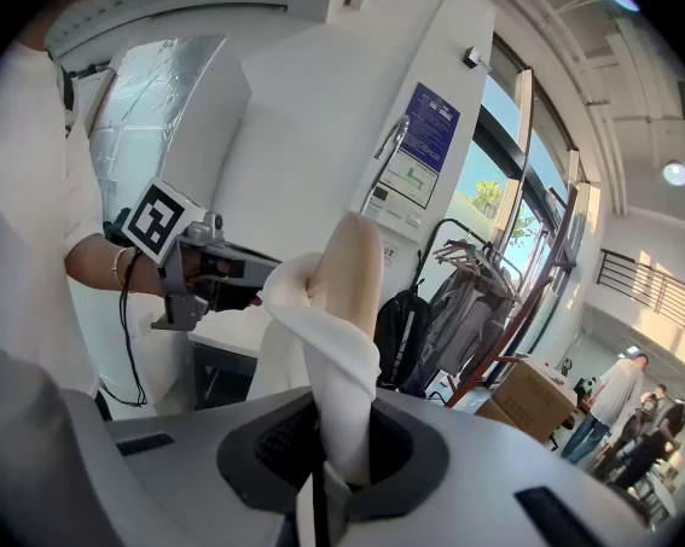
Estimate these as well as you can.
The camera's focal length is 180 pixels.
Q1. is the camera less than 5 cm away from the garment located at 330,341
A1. no

